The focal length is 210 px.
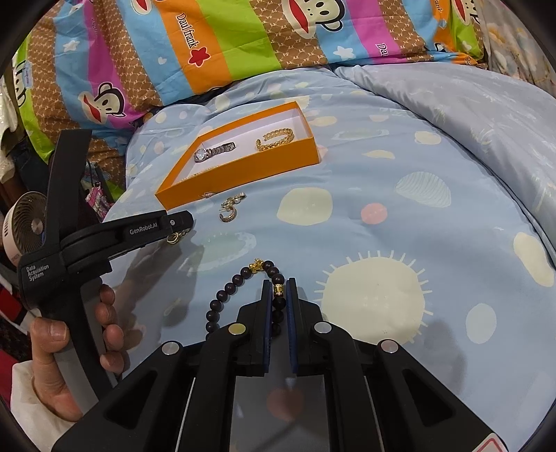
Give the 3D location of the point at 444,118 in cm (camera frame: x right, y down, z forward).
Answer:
(20.5, -14.4, 17.9)

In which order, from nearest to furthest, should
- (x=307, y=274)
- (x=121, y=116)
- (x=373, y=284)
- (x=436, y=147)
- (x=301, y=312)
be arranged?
1. (x=301, y=312)
2. (x=373, y=284)
3. (x=307, y=274)
4. (x=436, y=147)
5. (x=121, y=116)

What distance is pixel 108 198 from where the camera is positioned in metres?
0.53

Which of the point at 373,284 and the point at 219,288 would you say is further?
the point at 219,288

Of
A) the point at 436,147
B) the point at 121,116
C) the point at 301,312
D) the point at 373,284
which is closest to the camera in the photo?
the point at 301,312

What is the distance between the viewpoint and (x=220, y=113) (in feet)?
1.63

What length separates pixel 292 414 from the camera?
0.08 m

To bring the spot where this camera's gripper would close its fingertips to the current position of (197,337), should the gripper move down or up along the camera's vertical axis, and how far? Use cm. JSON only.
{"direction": "down", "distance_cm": 3.4}

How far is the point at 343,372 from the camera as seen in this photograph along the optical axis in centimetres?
5.1

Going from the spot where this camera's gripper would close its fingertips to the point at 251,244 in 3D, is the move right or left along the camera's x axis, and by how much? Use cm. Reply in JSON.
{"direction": "left", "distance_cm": 2.4}

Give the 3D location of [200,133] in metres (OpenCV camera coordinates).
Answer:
(-0.201, -0.256, 0.480)

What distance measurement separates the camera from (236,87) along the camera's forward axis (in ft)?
1.75

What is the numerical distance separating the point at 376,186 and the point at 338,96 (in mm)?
292

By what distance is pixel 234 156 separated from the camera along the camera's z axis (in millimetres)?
314

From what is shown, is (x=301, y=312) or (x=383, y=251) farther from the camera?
(x=383, y=251)

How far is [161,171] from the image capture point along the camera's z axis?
15.98 inches

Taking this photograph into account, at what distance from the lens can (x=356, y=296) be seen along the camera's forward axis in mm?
116

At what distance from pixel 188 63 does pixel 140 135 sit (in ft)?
1.02

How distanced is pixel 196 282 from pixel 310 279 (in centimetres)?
9.1

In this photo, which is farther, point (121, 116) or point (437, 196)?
point (121, 116)

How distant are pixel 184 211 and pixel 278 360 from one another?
168 millimetres

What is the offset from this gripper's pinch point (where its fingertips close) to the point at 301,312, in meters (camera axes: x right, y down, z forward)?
(0.008, -0.003, -0.043)

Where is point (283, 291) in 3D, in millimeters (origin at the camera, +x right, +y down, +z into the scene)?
(2, 36, 132)

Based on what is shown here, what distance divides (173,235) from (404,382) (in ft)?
0.77

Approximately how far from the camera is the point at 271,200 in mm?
199

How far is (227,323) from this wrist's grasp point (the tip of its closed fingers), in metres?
0.04

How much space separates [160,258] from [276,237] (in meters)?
0.13
